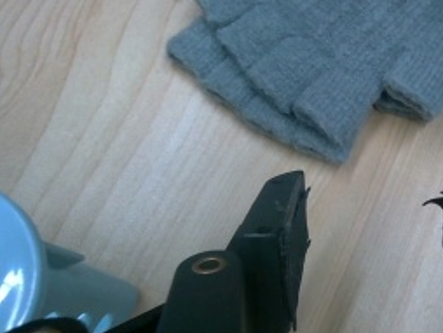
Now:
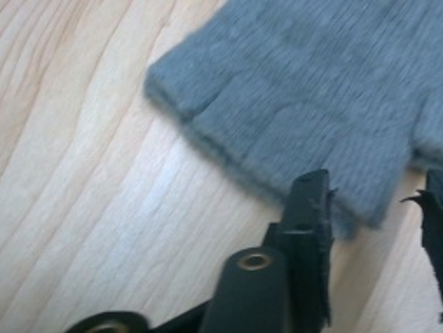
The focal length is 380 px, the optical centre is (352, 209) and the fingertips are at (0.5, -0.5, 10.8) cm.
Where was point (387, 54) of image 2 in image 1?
[377, 13]
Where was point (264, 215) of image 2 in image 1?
[270, 149]
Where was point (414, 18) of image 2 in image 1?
out of view
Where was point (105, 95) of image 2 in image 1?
[131, 57]
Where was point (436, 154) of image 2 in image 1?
[399, 96]
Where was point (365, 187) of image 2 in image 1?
[335, 110]
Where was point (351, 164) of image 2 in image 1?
[328, 91]
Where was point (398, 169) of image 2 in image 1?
[366, 102]
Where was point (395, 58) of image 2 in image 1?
[382, 18]
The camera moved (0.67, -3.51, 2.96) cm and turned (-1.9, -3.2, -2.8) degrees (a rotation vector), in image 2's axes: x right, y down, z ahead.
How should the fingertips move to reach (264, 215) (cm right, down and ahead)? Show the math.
Same point in image 1: (270, 149)
Lens distortion: small
Corrected for the turn = (270, 149) rotated by (1.9, 3.2, 2.8) degrees = (295, 133)
Shift in y = 133 - 215 = -82 px
Pixels from centre = 133 - 209 = -76 px
Depth = (focal length × move down - pixels from centre × move ahead) / shift = (380 × (-3.51) - (-76) × 2.96) / (-82) = (-1333.8 - (-224.96)) / (-82) = -1108.84 / (-82) = 13.5 cm
Right of the camera = (x - centre x) × depth / focal length = (264 - 352) × 13.5 / 380 = -3.1 cm
Down from the camera = (y - centre y) × depth / focal length = (215 - 209) × 13.5 / 380 = 0.2 cm
From the fingertips = (right, down, depth) - fingertips = (-3.1, 0.2, 13.5) - (0.5, -0.5, 10.8) = (-3.6, 0.7, 2.7) cm
Would the fingertips close on that exact spot? no
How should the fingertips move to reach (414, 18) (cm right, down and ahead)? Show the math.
Same point in image 1: out of view, so can't triangulate
Depth by eye ≈ 15.0 cm
Right of the camera = (x - centre x) × depth / focal length = (414 - 352) × 15.0 / 380 = 2.4 cm
Down from the camera = (y - centre y) × depth / focal length = (18 - 209) × 15.0 / 380 = -7.5 cm
From the fingertips = (right, down, depth) - fingertips = (2.4, -7.5, 15.0) - (0.5, -0.5, 10.8) = (1.9, -7.0, 4.2) cm
Would the fingertips close on that exact spot? no
